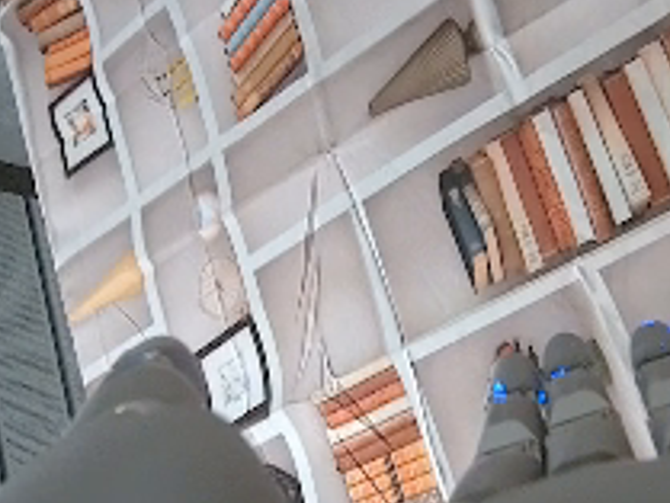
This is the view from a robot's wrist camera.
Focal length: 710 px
Which has more distance from the camera: the spot at (190, 88) or the spot at (536, 177)?
[A] the spot at (536, 177)
[B] the spot at (190, 88)
-> B
Which is farther away in this picture, the spot at (17, 373) or the spot at (177, 132)?
[A] the spot at (177, 132)
[B] the spot at (17, 373)
-> B
which one is more distant the spot at (88, 107) or the spot at (363, 245)
[A] the spot at (88, 107)
[B] the spot at (363, 245)
-> A
How far into the scene is the spot at (460, 321), counting from the camera?
[A] 67cm
[B] 101cm
-> A
Calculate the distance from the spot at (363, 245) to the spot at (177, 132).
[A] 15cm
[B] 31cm
-> B
